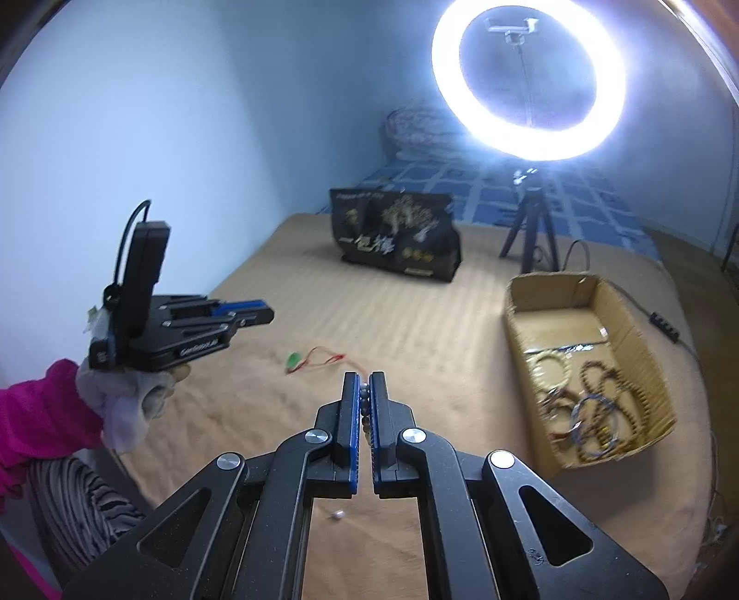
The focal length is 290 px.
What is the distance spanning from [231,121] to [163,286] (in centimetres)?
40.6

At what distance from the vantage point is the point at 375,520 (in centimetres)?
21.8

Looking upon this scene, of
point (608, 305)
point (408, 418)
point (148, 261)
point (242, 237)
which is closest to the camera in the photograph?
point (408, 418)

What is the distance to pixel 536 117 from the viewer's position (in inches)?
10.01

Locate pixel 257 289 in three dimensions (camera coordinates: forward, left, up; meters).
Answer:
(0.549, 0.217, 0.036)

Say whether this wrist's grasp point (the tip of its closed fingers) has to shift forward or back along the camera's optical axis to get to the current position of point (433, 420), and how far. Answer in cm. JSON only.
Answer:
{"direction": "forward", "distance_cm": 16.0}

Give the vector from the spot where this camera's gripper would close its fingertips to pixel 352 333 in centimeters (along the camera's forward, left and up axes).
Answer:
(28.3, 1.7, -0.2)

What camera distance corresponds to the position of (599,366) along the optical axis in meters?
0.27

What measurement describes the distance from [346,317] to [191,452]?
31.1 centimetres

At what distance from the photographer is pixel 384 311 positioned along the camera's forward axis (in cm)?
43.6

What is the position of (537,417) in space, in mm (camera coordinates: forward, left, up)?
(220, -167, -106)

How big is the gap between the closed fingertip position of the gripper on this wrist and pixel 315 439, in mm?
55

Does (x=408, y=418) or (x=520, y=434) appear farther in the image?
(x=520, y=434)

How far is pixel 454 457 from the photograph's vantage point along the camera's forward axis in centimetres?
6.6

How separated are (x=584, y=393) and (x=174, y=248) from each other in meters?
0.73

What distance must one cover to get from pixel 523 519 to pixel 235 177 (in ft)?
2.37

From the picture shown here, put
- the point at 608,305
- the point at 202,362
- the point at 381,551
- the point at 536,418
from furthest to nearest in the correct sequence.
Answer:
the point at 202,362 > the point at 608,305 > the point at 536,418 > the point at 381,551

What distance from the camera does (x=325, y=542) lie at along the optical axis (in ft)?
0.68

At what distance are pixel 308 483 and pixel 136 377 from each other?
0.673ft

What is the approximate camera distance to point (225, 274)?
24.40 inches

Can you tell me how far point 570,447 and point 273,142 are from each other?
0.85 metres

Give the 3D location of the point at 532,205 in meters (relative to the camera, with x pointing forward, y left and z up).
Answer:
(0.339, -0.244, 0.147)

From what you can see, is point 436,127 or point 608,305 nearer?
point 608,305

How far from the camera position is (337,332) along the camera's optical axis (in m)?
0.42

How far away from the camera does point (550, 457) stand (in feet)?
0.59

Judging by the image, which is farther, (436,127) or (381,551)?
(436,127)

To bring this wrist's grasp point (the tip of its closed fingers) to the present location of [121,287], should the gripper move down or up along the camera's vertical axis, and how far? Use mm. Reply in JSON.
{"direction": "up", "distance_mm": 50}
